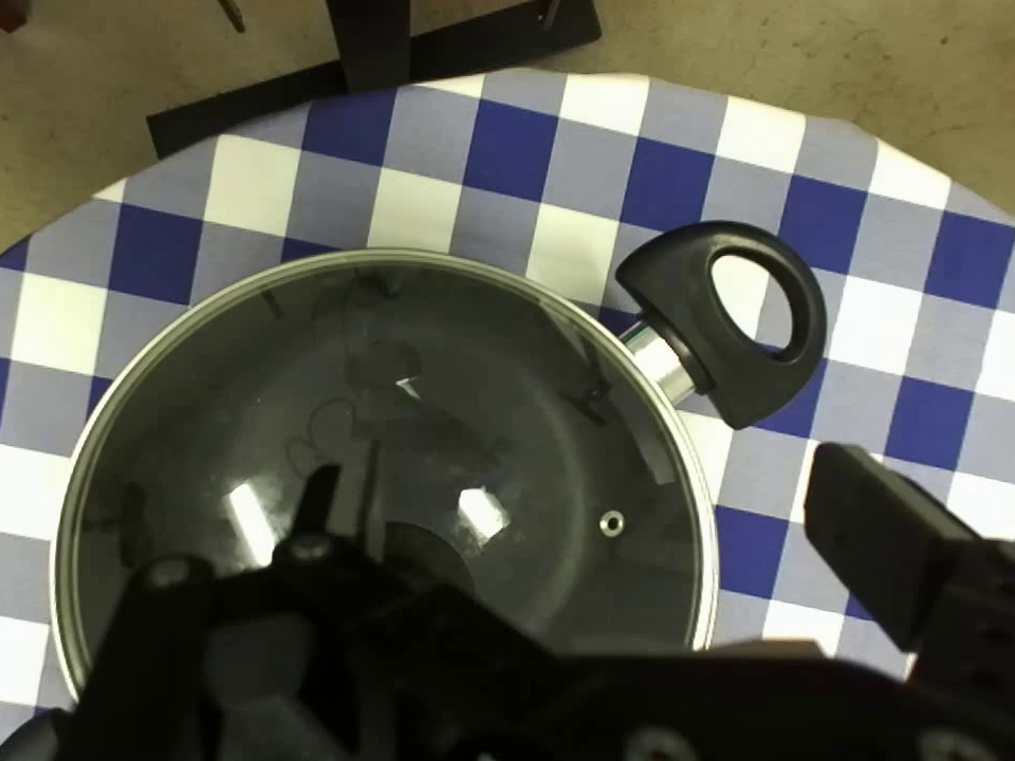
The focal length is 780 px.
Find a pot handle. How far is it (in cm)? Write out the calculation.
Location: (748, 376)
Edges: (649, 242), (809, 378)
Size in pixels = sqrt((809 - 649)^2 + (378 - 242)^2) = 210 px
Real size ≈ 7.8 cm
Depth = focal length * real size / size in pixels = 780 * 7.8 / 210 = 29.0 cm
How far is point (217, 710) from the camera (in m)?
0.097
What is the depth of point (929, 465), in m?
0.405
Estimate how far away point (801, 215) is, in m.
0.392
